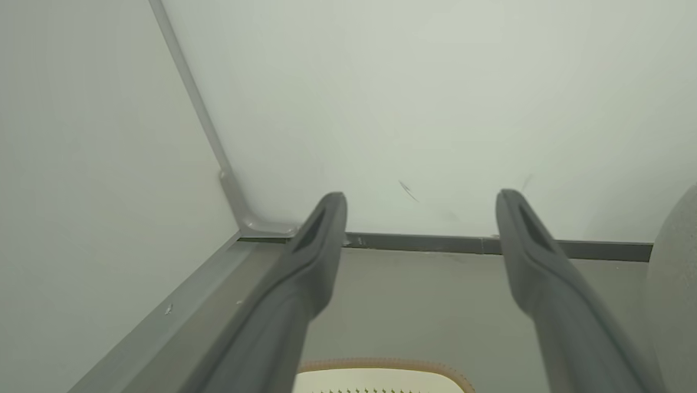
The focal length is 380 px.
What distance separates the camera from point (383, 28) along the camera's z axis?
75.0cm

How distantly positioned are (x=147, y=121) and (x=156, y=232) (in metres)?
0.258

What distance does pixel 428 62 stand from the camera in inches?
29.32

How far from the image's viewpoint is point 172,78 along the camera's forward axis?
1.015 meters

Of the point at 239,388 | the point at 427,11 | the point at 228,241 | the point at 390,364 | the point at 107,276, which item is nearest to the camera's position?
the point at 239,388

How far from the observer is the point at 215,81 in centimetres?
99.0

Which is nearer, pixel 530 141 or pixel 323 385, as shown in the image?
pixel 323 385

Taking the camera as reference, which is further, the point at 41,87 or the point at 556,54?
the point at 41,87

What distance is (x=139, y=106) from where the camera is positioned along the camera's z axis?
3.075 ft

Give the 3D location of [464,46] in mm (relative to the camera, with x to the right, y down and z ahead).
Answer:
(217, -281, 700)

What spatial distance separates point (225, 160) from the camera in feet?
3.663

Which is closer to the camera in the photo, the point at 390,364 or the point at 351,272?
the point at 390,364

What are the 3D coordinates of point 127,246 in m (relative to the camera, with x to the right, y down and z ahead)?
(-0.482, 0.111, 0.893)

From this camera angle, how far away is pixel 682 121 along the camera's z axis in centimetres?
59.8

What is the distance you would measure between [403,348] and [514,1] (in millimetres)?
677

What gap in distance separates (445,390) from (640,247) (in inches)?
23.05

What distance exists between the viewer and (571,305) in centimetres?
7.0

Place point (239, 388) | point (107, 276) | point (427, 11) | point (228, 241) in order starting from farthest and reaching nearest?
1. point (228, 241)
2. point (107, 276)
3. point (427, 11)
4. point (239, 388)

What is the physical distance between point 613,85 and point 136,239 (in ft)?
3.378

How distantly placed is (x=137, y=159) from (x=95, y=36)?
0.258 m

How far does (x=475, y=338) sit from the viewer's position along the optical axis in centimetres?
71.5

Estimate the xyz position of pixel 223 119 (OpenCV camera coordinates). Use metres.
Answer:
(-0.318, -0.198, 1.041)

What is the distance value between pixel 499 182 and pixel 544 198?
10.7 centimetres
